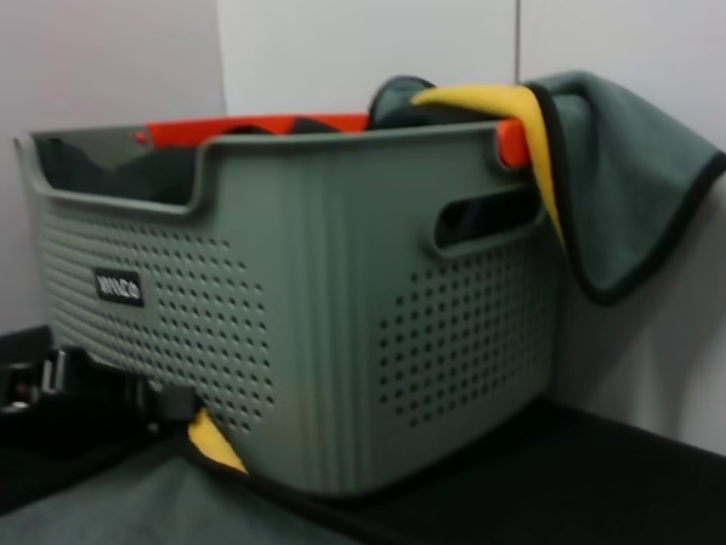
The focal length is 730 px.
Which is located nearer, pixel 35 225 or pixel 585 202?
pixel 585 202

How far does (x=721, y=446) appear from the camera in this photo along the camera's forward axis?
0.459 meters

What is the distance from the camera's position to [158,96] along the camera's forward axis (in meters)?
0.779

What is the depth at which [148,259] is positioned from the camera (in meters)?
0.416

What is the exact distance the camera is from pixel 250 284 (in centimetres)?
36.8

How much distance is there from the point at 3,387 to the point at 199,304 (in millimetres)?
101

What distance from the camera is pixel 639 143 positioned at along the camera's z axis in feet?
1.336

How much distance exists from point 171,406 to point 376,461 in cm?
11.8

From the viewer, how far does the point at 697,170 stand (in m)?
0.389

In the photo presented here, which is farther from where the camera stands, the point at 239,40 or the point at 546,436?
the point at 239,40

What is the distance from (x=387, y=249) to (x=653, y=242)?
0.496 ft

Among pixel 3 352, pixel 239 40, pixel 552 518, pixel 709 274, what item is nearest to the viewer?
pixel 552 518

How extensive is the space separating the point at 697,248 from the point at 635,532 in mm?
177

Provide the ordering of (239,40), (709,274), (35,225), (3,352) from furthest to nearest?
(239,40) > (3,352) > (35,225) > (709,274)

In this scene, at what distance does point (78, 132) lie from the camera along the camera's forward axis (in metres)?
0.582

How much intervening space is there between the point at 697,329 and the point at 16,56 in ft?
2.018

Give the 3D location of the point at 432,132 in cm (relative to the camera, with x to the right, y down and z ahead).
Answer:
(3.3, -6.7, 35.0)

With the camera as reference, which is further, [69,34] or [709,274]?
[69,34]

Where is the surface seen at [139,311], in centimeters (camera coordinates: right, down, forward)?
(-13.3, 2.3, 43.9)

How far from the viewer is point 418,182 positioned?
1.176ft

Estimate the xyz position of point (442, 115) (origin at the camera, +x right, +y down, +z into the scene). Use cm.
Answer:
(4.6, -9.1, 42.6)

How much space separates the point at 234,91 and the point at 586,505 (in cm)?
59.3

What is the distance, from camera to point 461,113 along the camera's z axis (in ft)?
1.384
